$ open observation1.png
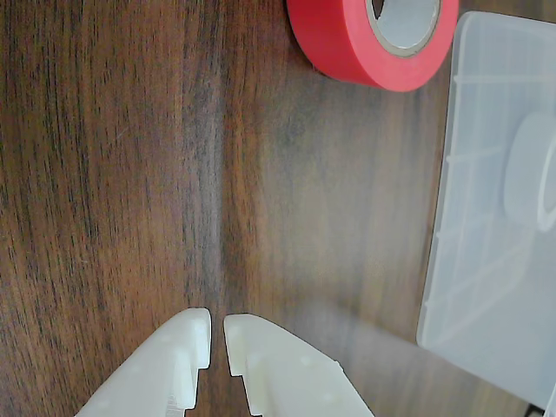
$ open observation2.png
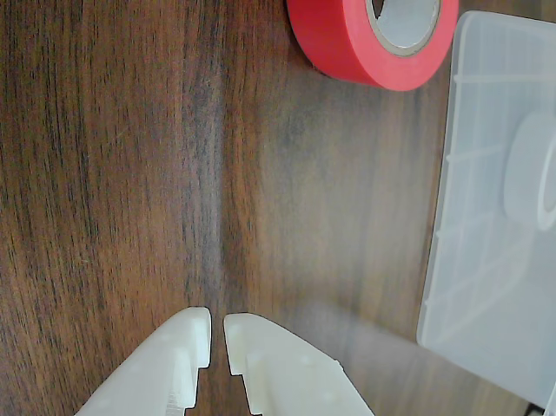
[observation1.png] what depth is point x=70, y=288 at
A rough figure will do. 110mm
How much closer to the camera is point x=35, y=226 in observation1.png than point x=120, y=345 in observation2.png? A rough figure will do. 28mm
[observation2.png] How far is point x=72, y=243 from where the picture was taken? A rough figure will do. 106mm
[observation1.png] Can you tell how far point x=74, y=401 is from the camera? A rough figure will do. 122mm
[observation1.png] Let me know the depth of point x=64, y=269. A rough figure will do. 107mm
